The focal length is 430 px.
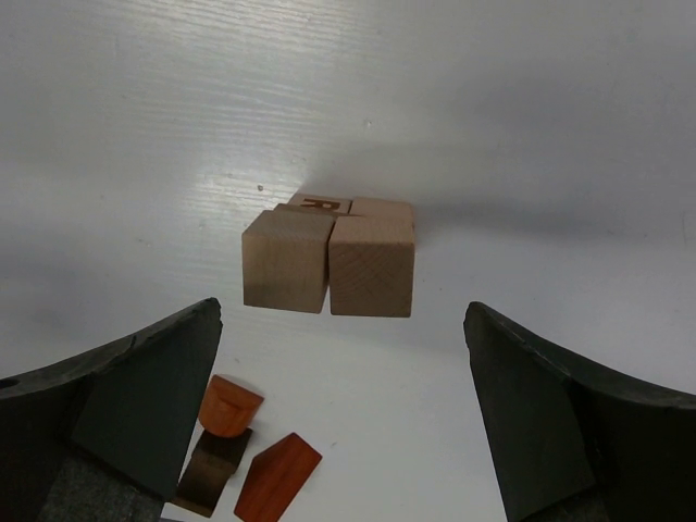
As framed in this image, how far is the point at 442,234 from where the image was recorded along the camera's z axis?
0.731 feet

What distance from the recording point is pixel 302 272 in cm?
15.4

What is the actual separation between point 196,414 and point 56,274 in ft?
0.593

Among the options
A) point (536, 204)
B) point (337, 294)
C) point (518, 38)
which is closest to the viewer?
point (337, 294)

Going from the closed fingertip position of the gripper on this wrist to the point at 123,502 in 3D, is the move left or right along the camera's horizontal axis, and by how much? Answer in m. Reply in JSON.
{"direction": "left", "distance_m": 0.045}

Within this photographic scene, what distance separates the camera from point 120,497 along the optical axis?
9.0 centimetres

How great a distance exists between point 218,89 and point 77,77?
0.228 ft

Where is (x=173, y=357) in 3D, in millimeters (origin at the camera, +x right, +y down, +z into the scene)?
(-49, 26, 114)

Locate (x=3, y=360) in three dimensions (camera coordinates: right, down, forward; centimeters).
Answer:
(-23.4, 6.7, 28.0)

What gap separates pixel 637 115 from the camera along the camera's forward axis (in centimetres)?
19.3

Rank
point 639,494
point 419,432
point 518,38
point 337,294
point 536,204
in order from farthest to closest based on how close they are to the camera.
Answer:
point 419,432 → point 536,204 → point 518,38 → point 337,294 → point 639,494

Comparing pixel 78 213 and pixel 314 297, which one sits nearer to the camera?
pixel 314 297

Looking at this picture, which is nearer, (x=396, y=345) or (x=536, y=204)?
(x=536, y=204)

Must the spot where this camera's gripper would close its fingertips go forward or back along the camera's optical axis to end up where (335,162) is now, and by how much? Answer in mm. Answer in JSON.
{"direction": "forward", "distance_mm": 63}

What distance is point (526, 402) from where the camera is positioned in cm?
9.5

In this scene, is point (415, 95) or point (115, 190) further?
point (115, 190)

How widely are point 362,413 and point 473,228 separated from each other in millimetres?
140

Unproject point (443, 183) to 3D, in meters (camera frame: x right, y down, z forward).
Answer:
(0.043, -0.037, 0.212)

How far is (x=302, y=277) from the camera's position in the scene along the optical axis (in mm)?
155

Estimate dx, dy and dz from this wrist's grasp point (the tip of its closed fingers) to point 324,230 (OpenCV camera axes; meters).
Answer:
(-0.007, -0.029, 0.011)

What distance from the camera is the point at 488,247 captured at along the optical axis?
0.734 feet

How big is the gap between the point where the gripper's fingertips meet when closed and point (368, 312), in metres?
0.013

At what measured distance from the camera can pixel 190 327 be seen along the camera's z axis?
12.5 cm

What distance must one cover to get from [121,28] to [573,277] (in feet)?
0.834

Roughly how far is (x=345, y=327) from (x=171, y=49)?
6.59 inches

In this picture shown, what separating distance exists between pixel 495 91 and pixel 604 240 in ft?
0.313

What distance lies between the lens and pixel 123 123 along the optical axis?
212 mm
